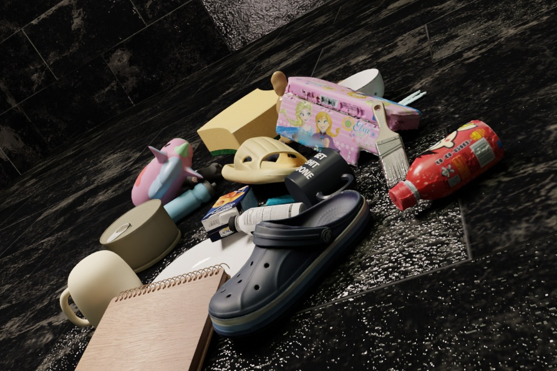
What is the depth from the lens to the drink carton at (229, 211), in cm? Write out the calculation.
Opposite edges: (250, 186), (208, 237)
Physical size across the view ≈ 10.6 cm
Apparent size = √((250 − 208)² + (237 − 186)²) = 66 px
Focal length ≈ 570 px
Distance = focal length × physical size ÷ apparent size = 570 × 10.6 ÷ 66 = 91.5 cm
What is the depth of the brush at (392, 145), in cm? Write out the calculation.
Opposite edges: (375, 101), (398, 182)
Physical size across the view ≈ 12.0 cm
Apparent size = √((398 − 375)² + (182 − 101)²) = 84 px
Distance = focal length × physical size ÷ apparent size = 570 × 12.0 ÷ 84 = 81.4 cm
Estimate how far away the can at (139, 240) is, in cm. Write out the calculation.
Opposite edges: (104, 248), (163, 206)
Physical size across the view ≈ 13.2 cm
Apparent size = √((163 − 104)² + (248 − 206)²) = 72 px
Distance = focal length × physical size ÷ apparent size = 570 × 13.2 ÷ 72 = 104.5 cm
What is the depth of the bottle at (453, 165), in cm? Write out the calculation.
Opposite edges: (392, 201), (495, 132)
Physical size across the view ≈ 15.0 cm
Apparent size = √((495 − 392)² + (201 − 132)²) = 124 px
Distance = focal length × physical size ÷ apparent size = 570 × 15.0 ÷ 124 = 69.0 cm
